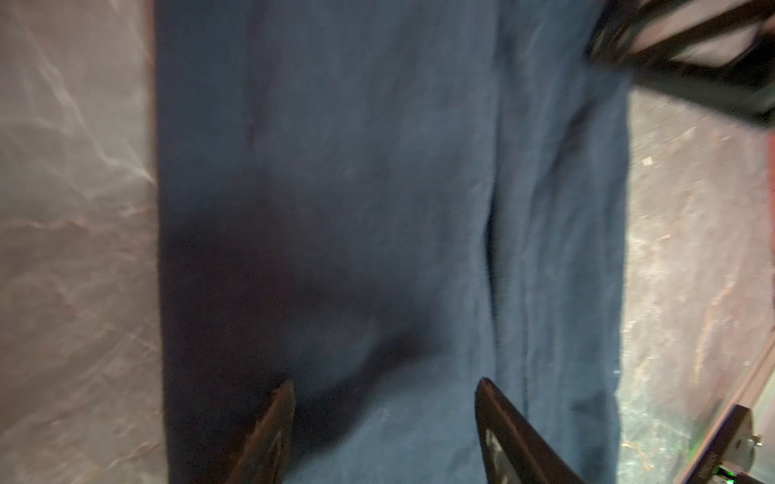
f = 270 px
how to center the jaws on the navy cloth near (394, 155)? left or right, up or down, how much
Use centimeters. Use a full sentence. Lining the jaws up with the navy cloth near (394, 155) requires a translation of 0.5 cm to the right and 6.8 cm up.
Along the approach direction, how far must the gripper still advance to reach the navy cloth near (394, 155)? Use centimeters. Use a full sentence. In the pointing direction, the distance still to close between the jaws and the navy cloth near (394, 155) is 4.8 cm.
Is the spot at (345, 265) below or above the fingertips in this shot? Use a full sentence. In the shot, the spot at (345, 265) is above the fingertips.
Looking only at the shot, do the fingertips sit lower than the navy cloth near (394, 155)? Yes.
